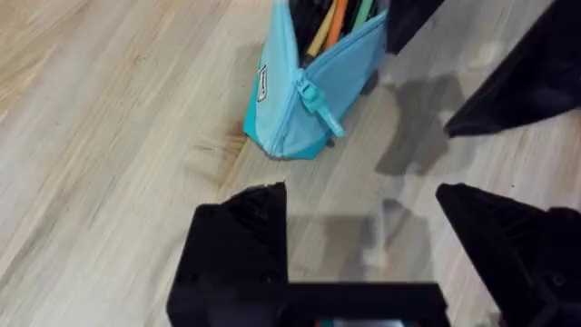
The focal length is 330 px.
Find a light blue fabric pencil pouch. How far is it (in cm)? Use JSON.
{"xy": [301, 98], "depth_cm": 25.4}
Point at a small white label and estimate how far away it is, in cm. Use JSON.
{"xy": [263, 71], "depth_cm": 30.5}
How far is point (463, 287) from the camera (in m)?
0.306
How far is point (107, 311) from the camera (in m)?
0.296
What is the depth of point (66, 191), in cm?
31.8
